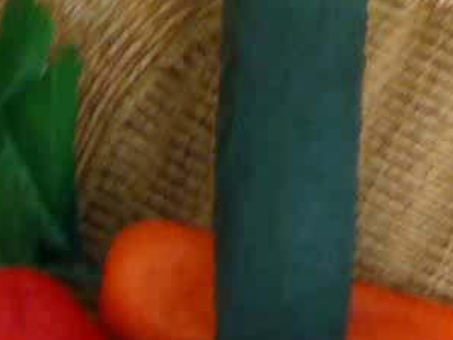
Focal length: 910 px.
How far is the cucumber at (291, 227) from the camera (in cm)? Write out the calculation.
Physical span ≈ 3.6 cm
Endpoints: (215, 223), (355, 231)
Apparent span = √((355 − 215)² + (231 − 223)²) = 140 px
Depth = focal length × physical span ÷ apparent span = 910 × 3.6 ÷ 140 = 23.4 cm
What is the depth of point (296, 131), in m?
0.23
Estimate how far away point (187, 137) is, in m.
0.30
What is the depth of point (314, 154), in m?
0.23
